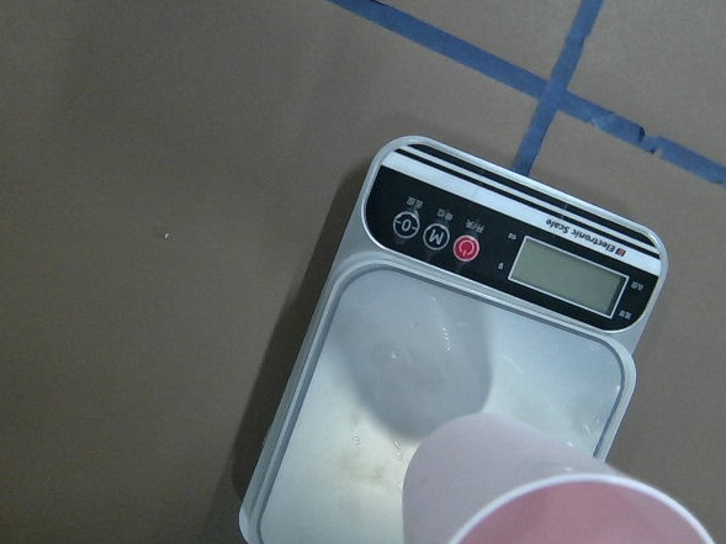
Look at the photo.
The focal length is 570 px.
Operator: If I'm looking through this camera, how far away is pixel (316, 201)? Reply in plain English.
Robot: The depth of pixel (316, 201) is 268 mm.
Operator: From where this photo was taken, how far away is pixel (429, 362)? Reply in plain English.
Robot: The camera is separated from pixel (429, 362) by 249 mm.
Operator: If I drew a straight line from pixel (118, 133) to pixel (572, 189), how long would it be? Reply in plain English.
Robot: The distance separating pixel (118, 133) and pixel (572, 189) is roughly 213 mm.
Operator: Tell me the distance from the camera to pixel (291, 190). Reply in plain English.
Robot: Relative to the camera, pixel (291, 190) sits at a depth of 266 mm.
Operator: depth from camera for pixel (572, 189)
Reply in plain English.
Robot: The range from the camera to pixel (572, 189) is 278 mm.
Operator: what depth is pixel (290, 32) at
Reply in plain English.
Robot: From the look of it, pixel (290, 32) is 257 mm from the camera.
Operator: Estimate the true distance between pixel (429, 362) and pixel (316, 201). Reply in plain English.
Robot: Going straight from pixel (429, 362) to pixel (316, 201) covers 90 mm.
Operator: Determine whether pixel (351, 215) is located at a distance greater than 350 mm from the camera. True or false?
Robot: False.
